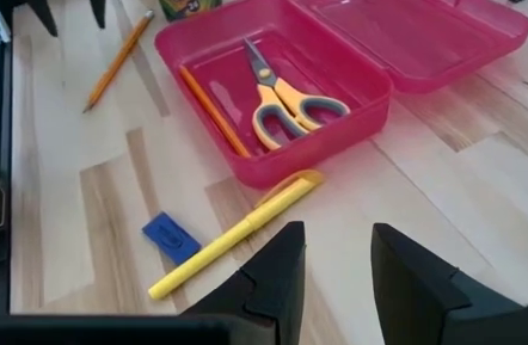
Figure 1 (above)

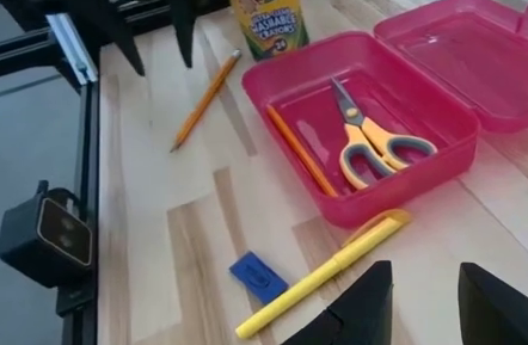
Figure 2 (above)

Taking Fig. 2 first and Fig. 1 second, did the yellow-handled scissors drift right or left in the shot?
Left
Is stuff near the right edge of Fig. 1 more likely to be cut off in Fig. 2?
Yes
